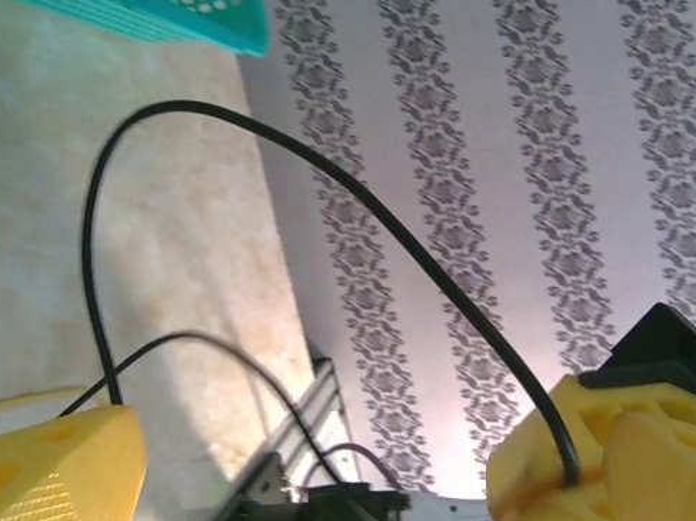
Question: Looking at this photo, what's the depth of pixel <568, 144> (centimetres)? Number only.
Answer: 65.2

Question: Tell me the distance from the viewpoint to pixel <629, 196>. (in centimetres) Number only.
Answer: 64.6

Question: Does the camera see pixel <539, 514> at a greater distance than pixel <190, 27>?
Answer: no

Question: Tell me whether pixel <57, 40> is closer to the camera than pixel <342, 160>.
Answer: yes

